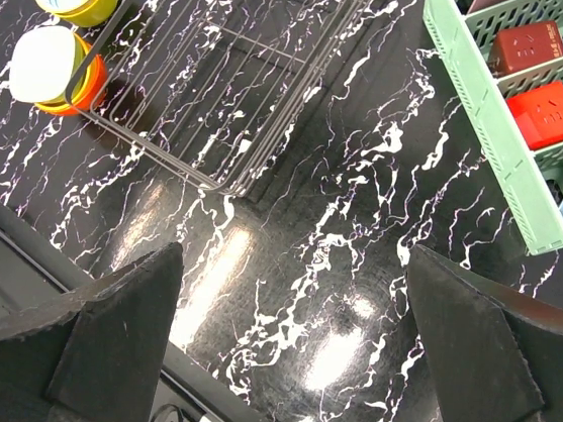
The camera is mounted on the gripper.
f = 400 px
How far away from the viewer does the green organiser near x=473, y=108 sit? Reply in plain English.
0.436 meters, roughly.

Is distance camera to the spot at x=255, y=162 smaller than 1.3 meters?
Yes.

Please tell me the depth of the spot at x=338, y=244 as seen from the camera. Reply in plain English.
About 0.460 meters from the camera.

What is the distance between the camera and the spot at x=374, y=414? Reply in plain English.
Maybe 0.409 meters.

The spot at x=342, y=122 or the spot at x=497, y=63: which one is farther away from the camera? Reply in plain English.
The spot at x=342, y=122 is deeper.

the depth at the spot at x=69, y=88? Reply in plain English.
Around 0.466 meters.

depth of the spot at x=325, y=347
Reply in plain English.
Close to 0.437 meters.

